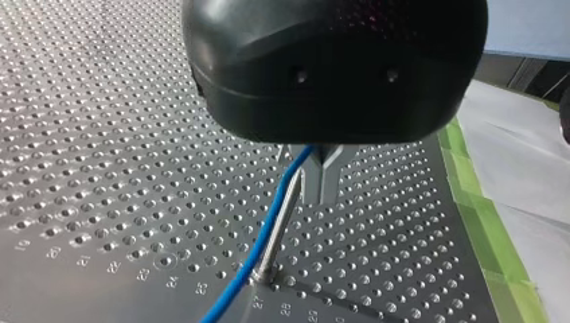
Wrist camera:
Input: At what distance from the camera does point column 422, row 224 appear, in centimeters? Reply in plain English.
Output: Measured from the camera, point column 422, row 224 is 40.1 centimetres away.
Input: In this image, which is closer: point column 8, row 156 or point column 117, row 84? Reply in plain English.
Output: Of point column 8, row 156 and point column 117, row 84, the shallower in depth is point column 8, row 156.
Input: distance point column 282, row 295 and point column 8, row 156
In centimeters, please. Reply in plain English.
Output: Measured in 3D, the distance from point column 282, row 295 to point column 8, row 156 is 24.3 centimetres.
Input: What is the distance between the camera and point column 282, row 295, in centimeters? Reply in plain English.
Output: As far as I can tell, point column 282, row 295 is 29.3 centimetres from the camera.
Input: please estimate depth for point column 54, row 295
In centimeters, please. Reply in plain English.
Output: The range from the camera to point column 54, row 295 is 24.9 centimetres.
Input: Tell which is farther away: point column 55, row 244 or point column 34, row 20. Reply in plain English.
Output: For point column 55, row 244 versus point column 34, row 20, the deeper object is point column 34, row 20.
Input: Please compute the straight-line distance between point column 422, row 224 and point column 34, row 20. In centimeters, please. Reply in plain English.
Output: The distance from point column 422, row 224 to point column 34, row 20 is 52.0 centimetres.
